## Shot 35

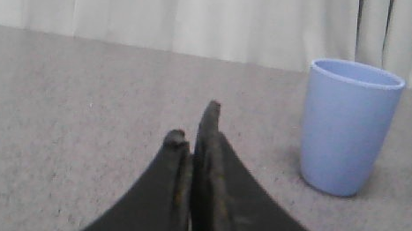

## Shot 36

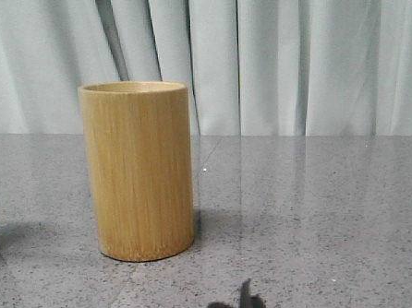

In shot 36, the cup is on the left.
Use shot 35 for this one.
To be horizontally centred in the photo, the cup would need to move left.
